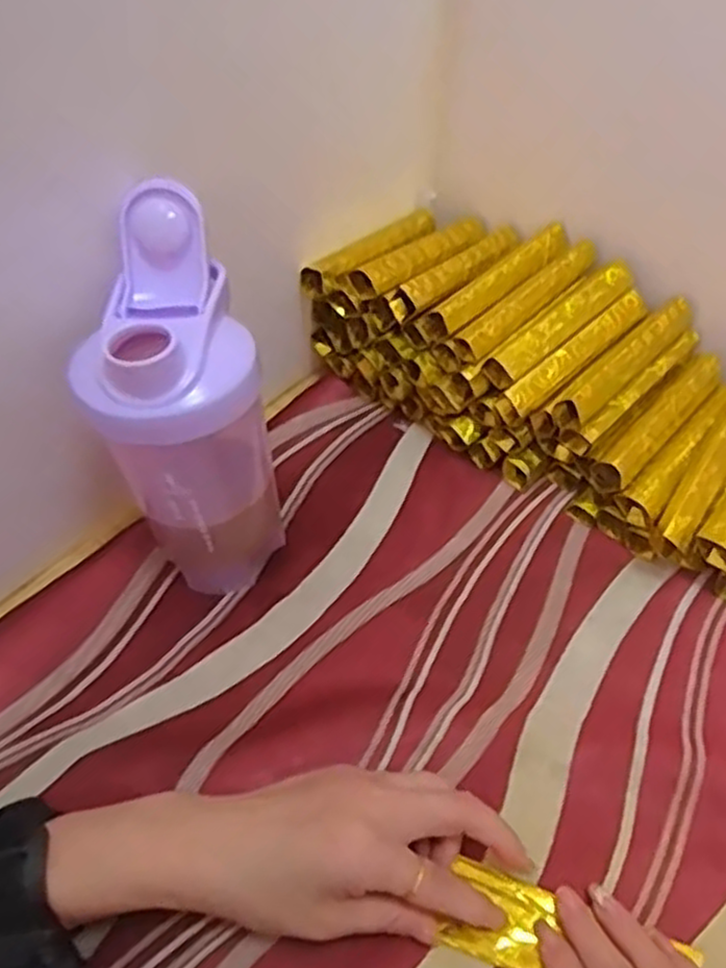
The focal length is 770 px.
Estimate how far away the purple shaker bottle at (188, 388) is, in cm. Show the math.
Edge pixels: (123, 202), (267, 563)
Physical size ≈ 21.3 cm
Apparent size = √((267 − 123)² + (563 − 202)²) = 389 px
Depth = focal length × physical size ÷ apparent size = 770 × 21.3 ÷ 389 = 42.2 cm
